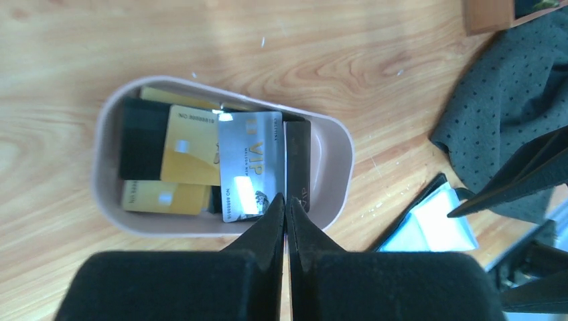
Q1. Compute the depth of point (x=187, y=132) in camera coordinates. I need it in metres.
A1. 0.203

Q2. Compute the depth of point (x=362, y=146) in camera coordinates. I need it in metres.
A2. 0.311

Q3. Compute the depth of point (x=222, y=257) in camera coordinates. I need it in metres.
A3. 0.034

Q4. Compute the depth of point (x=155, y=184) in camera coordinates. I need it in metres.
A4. 0.203

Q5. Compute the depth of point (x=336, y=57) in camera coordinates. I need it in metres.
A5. 0.278

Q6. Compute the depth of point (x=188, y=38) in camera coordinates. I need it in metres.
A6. 0.214

